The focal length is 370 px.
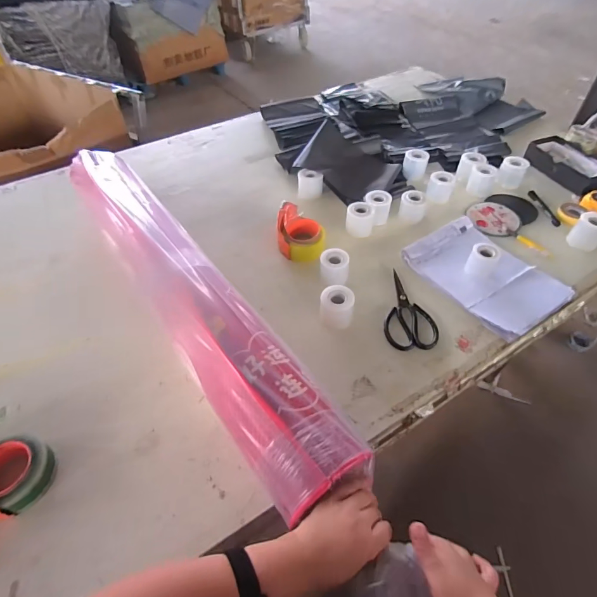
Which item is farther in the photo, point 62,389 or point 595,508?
point 595,508

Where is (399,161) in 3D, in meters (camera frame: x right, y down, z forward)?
(0.307, -0.417, 1.118)

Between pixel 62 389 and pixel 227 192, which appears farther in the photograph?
pixel 227 192

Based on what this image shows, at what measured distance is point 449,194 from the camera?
1.00 meters

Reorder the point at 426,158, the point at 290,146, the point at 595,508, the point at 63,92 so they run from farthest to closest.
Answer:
1. the point at 63,92
2. the point at 595,508
3. the point at 290,146
4. the point at 426,158

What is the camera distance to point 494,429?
5.502ft

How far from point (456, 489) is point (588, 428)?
2.099ft

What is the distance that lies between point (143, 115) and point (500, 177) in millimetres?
1483

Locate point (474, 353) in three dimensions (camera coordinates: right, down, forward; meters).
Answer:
(0.342, 0.107, 0.715)

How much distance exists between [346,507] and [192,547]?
25.7 centimetres

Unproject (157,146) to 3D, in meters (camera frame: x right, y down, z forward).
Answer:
(-0.482, -0.521, 1.256)

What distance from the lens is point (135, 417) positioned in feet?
2.18

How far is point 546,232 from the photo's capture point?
941 millimetres

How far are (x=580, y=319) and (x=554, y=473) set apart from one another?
774 mm

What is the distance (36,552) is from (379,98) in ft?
5.11

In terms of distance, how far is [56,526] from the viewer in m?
0.55

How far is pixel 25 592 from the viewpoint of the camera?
0.50 m

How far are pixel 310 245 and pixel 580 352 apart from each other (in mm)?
1567

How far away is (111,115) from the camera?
1.54 meters

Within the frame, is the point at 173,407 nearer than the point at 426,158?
Yes

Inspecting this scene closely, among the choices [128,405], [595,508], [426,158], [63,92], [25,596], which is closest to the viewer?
[25,596]

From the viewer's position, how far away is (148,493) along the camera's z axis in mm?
574

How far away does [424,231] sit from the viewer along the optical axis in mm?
972
